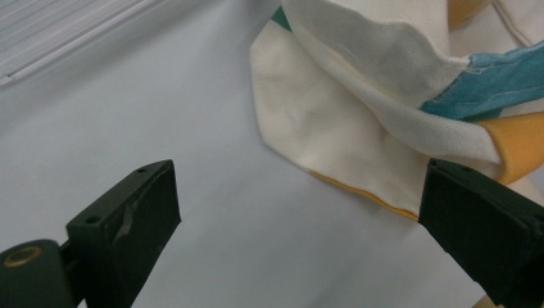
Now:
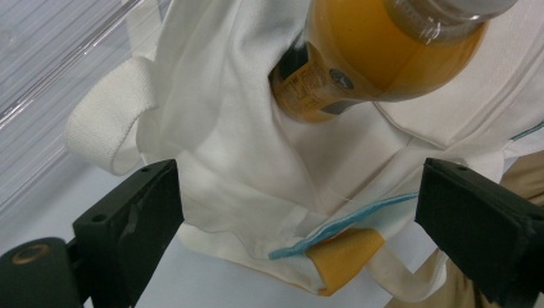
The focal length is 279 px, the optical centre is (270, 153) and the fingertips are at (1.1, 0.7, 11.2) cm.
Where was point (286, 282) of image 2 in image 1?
[391, 210]
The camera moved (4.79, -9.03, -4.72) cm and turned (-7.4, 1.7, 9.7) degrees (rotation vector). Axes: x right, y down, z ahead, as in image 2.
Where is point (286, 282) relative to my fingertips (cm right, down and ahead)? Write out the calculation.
In image 1: (391, 210)
Lens distortion: small
Without the rotation = (391, 210) rotated by (7.4, -1.7, -9.7) degrees = (384, 153)
Disparity in y = 153 - 282 = -129 px
Pixels from centre = 153 - 153 = 0 px
Depth = (focal length · move down - pixels from centre · move ahead) / disparity = (279 · (-9.03) - 0 · (-4.72)) / (-129) = (-2519.37 - 0) / (-129) = -2519.37 / (-129) = 19.5 cm
Right of the camera = (x - centre x) · depth / focal length = (286 - 270) · 19.5 / 279 = 1.1 cm
Down from the camera = (y - centre y) · depth / focal length = (282 - 153) · 19.5 / 279 = 9.0 cm
Offset = (right, down, depth) - fingertips = (1.1, 9.0, 19.5) - (1.1, 0.7, 11.2) = (0.0, 8.3, 8.3) cm
Between the fingers? no
